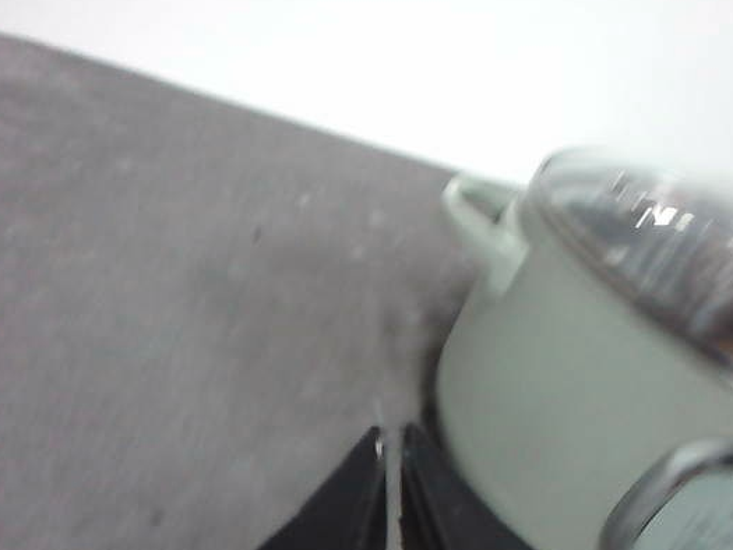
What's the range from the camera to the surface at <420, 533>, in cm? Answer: approx. 8.8 cm
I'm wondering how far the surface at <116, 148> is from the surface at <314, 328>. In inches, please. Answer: approx. 10.0 in
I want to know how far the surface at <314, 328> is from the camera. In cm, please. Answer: approx. 38.9 cm
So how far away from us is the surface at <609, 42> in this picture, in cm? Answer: approx. 69.0 cm
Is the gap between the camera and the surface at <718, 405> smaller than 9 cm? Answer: no
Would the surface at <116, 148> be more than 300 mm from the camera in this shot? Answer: yes
